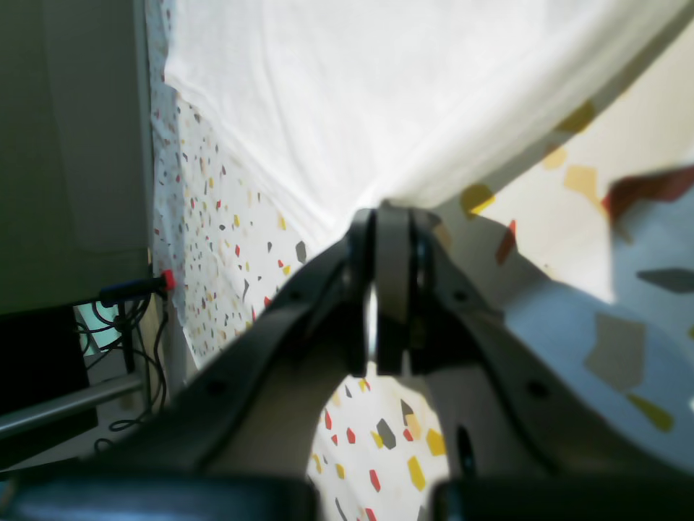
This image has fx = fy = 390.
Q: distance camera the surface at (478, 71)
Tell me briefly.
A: Estimated at 11.7 centimeters.
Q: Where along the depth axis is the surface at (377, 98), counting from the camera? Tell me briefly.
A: Roughly 15.9 centimeters from the viewpoint.
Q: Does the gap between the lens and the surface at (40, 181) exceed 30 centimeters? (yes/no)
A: Yes.
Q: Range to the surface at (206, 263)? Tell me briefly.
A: Depth: 42.6 centimeters.
